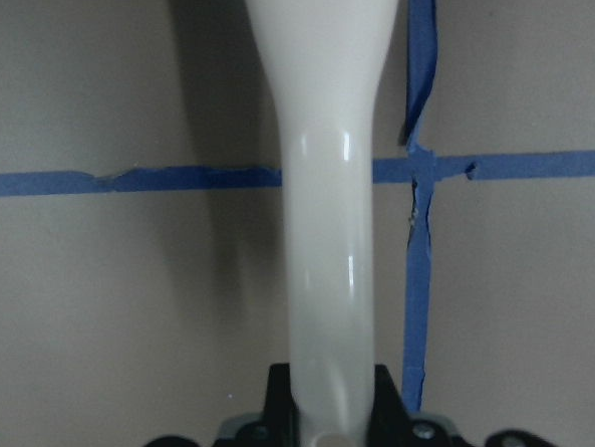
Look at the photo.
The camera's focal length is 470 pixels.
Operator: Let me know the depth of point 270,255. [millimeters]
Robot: 195
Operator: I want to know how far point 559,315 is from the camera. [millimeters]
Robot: 197
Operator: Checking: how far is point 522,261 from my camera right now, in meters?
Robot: 0.187
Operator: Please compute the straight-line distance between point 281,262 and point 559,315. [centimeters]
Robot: 11.9
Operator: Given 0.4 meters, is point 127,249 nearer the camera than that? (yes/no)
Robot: Yes
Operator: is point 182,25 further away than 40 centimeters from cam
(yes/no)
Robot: No
